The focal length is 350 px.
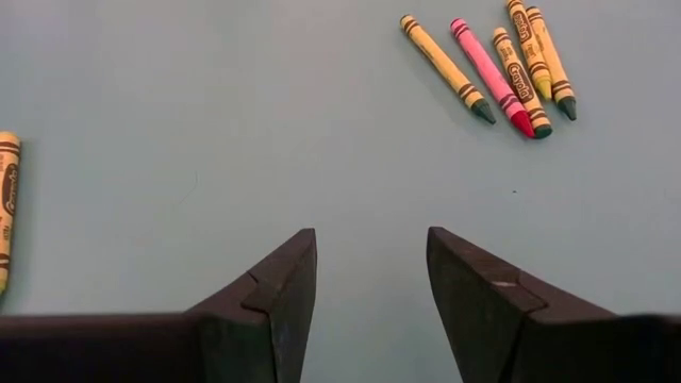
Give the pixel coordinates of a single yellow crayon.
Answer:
(7, 202)

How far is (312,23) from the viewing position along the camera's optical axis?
0.221 metres

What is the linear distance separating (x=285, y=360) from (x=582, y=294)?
0.405ft

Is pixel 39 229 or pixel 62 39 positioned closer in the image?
pixel 39 229

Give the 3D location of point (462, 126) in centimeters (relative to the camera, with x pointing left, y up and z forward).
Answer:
(-6.3, 3.2, 17.7)

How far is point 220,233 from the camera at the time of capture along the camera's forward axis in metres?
0.147

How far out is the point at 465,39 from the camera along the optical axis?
0.203 meters

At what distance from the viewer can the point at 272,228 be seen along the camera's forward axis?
5.83 inches

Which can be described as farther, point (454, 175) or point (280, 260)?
point (454, 175)

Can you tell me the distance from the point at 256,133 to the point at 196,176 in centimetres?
3.6

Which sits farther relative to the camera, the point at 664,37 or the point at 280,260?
the point at 664,37

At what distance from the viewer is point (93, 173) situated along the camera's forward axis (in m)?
0.163

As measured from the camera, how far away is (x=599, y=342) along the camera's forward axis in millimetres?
44

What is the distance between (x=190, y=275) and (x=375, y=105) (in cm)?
12.1

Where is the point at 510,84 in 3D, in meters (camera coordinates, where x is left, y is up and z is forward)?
(-0.095, 0.058, 0.190)

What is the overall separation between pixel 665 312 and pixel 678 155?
8.4 centimetres

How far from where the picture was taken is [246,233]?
0.482ft

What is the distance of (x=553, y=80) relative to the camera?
0.184 meters
